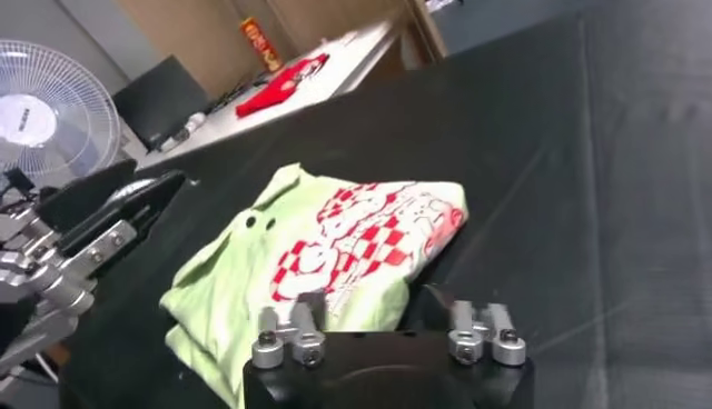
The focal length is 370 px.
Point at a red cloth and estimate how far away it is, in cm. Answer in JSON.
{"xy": [280, 88], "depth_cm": 98.2}
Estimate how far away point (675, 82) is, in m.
0.27
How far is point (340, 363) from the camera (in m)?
0.14
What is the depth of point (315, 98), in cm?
83.4
